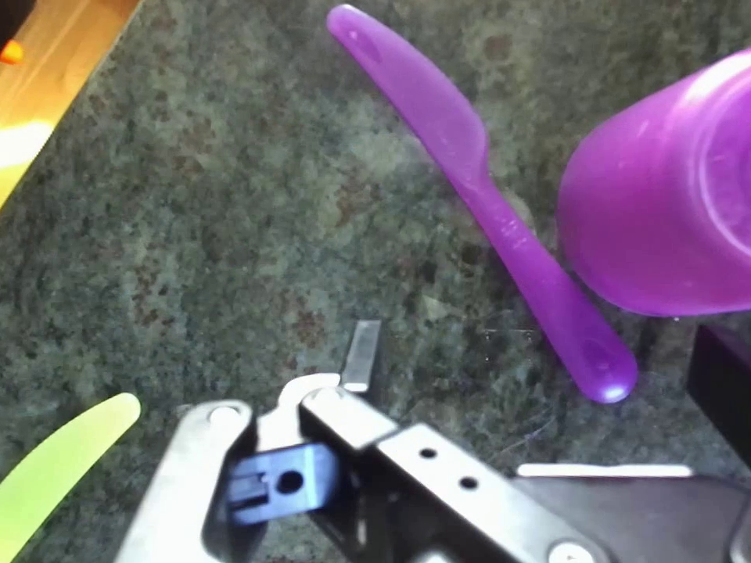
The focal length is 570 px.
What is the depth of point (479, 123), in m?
0.209
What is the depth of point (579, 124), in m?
0.207
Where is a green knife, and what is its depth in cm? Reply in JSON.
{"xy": [51, 478], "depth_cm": 22.1}
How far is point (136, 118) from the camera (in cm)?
21.7
